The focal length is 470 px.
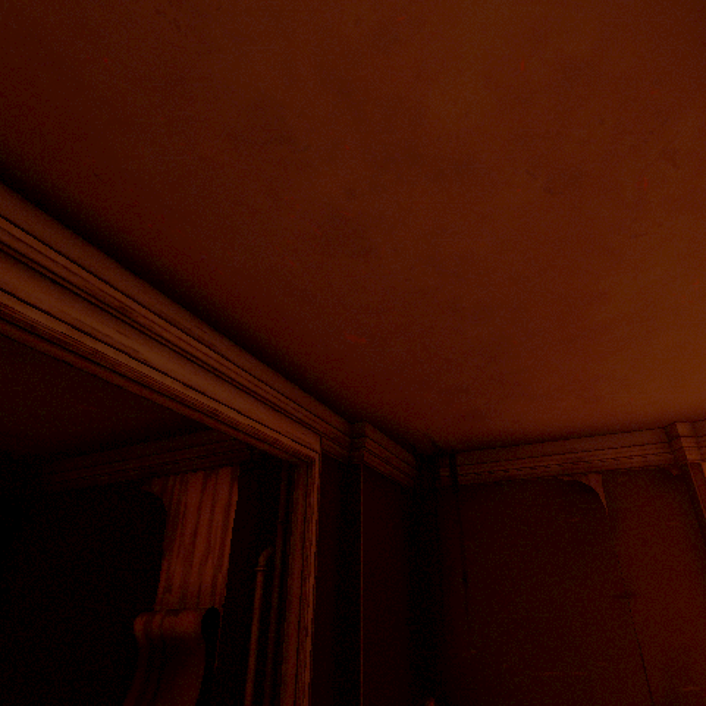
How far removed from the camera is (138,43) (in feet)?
7.20

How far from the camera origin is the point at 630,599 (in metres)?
5.65

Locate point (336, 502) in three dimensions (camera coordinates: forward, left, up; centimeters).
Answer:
(565, 18, -181)

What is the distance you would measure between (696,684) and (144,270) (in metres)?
7.22

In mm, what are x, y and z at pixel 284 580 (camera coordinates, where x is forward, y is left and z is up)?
(4815, 693, -2338)

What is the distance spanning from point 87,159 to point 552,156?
2.59 meters

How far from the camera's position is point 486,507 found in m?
6.86

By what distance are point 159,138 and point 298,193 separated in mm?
774

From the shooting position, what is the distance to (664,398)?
5460 millimetres

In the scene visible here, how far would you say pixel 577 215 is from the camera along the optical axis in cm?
297

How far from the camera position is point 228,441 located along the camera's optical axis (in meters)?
6.18

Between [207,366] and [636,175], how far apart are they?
11.2ft

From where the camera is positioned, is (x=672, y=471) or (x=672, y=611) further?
(x=672, y=471)

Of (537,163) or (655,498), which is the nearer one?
(537,163)

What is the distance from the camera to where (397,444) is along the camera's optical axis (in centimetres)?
695

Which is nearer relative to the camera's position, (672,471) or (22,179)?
(22,179)

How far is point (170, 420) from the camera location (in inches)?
243

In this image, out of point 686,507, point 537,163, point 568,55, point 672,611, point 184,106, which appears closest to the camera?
point 568,55

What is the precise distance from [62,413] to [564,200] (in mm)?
5994

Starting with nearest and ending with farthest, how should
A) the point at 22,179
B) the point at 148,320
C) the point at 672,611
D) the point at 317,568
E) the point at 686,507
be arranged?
the point at 22,179
the point at 148,320
the point at 317,568
the point at 672,611
the point at 686,507

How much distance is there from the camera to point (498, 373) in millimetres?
4929

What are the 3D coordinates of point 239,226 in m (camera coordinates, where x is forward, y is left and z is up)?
(3.15, 0.72, 0.82)

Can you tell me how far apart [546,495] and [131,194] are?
630cm
